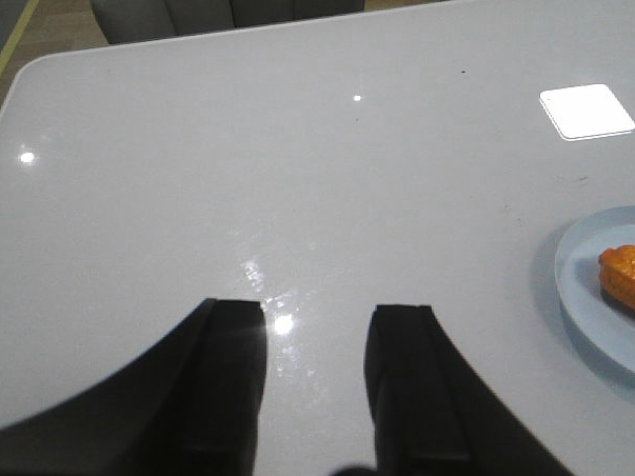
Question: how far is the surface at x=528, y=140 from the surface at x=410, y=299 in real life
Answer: Approximately 25.6 cm.

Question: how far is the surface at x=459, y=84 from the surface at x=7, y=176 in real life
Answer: Approximately 57.3 cm.

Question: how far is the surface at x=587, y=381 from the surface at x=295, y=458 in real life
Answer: Approximately 23.6 cm.

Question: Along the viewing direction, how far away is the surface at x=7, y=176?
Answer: Approximately 62.9 cm.

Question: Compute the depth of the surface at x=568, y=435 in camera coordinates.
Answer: Approximately 39.3 cm.

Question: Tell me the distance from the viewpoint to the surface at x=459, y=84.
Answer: Approximately 66.4 cm.

